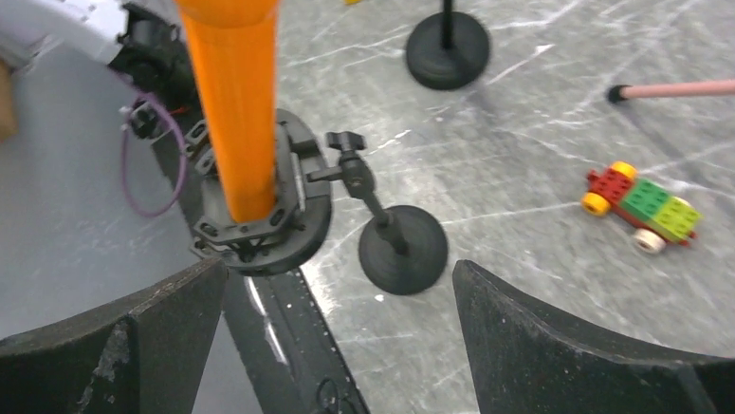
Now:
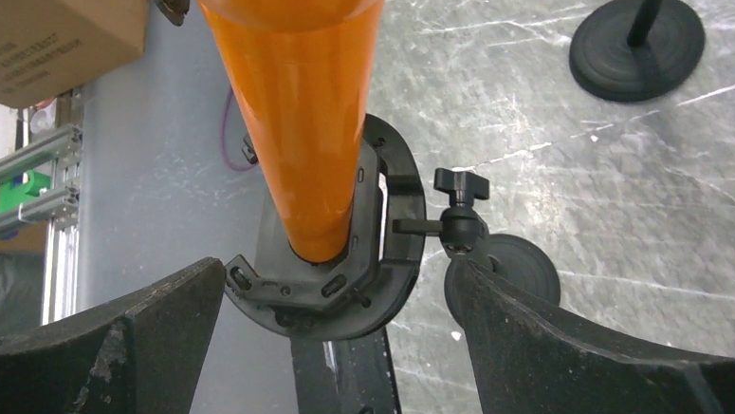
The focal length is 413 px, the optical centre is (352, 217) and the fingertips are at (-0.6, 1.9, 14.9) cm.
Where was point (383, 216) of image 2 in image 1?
[298, 172]
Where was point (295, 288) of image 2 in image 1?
[250, 225]
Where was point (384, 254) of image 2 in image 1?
[306, 196]
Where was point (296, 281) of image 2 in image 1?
[249, 223]
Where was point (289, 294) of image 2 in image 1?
[247, 230]
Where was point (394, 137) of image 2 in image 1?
[293, 118]
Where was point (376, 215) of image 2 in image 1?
[296, 167]
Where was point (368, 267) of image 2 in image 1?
[298, 201]
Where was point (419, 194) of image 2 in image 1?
[318, 154]
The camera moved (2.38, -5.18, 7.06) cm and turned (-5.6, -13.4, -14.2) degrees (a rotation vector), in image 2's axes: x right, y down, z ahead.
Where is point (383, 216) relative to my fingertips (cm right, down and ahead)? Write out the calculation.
In image 1: (298, 172)
Lens distortion: small
Without the rotation = (298, 172) rotated by (5.6, 13.4, 14.2) degrees = (412, 131)
Shift in y = 131 - 216 = -85 px
Pixels from centre = 131 - 217 = -86 px
Depth = (focal length * move down - pixels from centre * move ahead) / shift = (413 * (-5.18) - (-86) * 7.06) / (-85) = (-2139.34 - (-607.16)) / (-85) = -1532.18 / (-85) = 18.0 cm
Right of the camera = (x - centre x) * depth / focal length = (383 - 352) * 18.0 / 413 = 1.4 cm
Down from the camera = (y - centre y) * depth / focal length = (216 - 217) * 18.0 / 413 = 0.0 cm
Offset = (right, down, depth) - fingertips = (1.4, 0.0, 18.0) - (-0.6, 1.9, 14.9) = (2.0, -1.9, 3.1) cm
Would the fingertips close on that exact spot? no
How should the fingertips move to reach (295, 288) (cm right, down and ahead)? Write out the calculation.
In image 1: (250, 225)
Lens distortion: small
Without the rotation = (250, 225) rotated by (5.6, 13.4, 14.2) degrees = (354, 172)
Shift in y = 172 - 288 = -116 px
Pixels from centre = 172 - 217 = -45 px
Depth = (focal length * move down - pixels from centre * move ahead) / shift = (413 * (-5.18) - (-45) * 7.06) / (-116) = (-2139.34 - (-317.7)) / (-116) = -1821.64 / (-116) = 15.7 cm
Right of the camera = (x - centre x) * depth / focal length = (295 - 352) * 15.7 / 413 = -2.2 cm
Down from the camera = (y - centre y) * depth / focal length = (288 - 217) * 15.7 / 413 = 2.7 cm
Offset = (right, down, depth) - fingertips = (-2.2, 2.7, 15.7) - (-0.6, 1.9, 14.9) = (-1.6, 0.8, 0.8) cm
Would the fingertips close on that exact spot? maybe
